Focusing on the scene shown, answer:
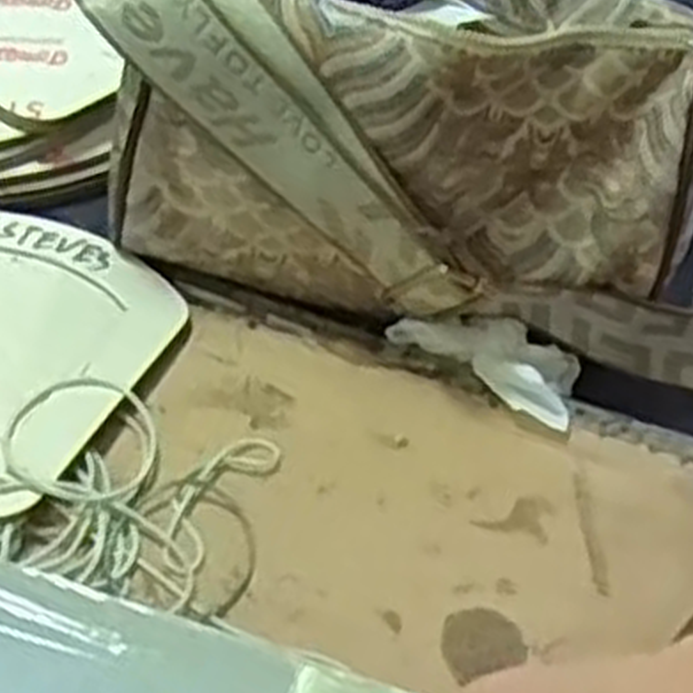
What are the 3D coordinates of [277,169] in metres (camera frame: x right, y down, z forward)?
(-0.024, -0.063, 0.430)

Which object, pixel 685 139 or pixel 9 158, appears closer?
pixel 685 139

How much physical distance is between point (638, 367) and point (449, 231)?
103 mm

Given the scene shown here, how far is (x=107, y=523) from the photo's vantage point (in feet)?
1.313

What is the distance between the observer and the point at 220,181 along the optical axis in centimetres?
44.2

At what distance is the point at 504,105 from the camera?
1.386 ft

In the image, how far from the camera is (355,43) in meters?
0.403

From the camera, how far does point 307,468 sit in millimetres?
429

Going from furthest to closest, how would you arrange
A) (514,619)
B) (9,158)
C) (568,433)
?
(9,158) > (568,433) > (514,619)

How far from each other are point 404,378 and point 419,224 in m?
0.065

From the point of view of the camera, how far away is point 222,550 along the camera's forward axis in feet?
1.319

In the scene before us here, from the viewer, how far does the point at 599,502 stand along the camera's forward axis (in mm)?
431

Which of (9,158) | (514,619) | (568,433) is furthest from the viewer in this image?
(9,158)

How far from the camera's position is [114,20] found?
412 mm

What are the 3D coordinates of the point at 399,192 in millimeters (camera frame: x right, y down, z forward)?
(18, -53, 420)

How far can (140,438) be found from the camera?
42.8 centimetres

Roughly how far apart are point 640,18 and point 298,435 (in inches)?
8.01

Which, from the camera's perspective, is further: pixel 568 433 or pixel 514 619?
pixel 568 433

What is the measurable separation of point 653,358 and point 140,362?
0.659 feet

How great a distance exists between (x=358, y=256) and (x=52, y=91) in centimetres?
16.4

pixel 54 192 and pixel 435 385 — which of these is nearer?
pixel 435 385

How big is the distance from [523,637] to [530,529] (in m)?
0.042

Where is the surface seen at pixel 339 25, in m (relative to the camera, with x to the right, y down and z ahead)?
(-0.003, -0.109, 0.406)
